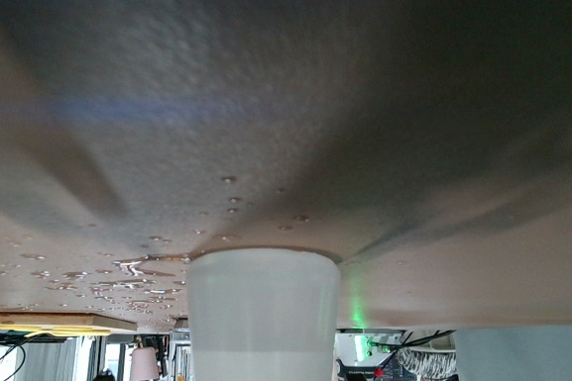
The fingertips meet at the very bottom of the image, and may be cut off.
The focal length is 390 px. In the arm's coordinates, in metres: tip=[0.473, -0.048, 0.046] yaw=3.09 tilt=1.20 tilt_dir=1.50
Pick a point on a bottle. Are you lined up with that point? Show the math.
Bottle: at (260, 356)
Where the gripper would land if lowered vertically: (235, 261)
Gap right in the picture ≈ 0.011 m
Gap up in the picture ≈ 0.020 m (as if seen from straight overhead; perspective puts the point's pixel below the landing spot)
Picture right, in the arm's axes = (cos(yaw), sin(yaw)) = (cos(3.09), sin(3.09)) = (-0.999, 0.052)
Picture up, in the arm's axes = (-sin(yaw), cos(yaw)) = (-0.052, -0.999)
Move = gap right × picture right + gap up × picture up = 0.011 × (-0.999, 0.052) + 0.020 × (-0.052, -0.999) = (-0.012, -0.019) m
Target = tip + move = (0.473, -0.048) + (-0.012, -0.019) = (0.461, -0.067) m
Distance to move = √((-0.012)² + (-0.019)²) = 0.022 m
Lined up (within 0.02 m)? 0.022 ≥ 0.02, so no
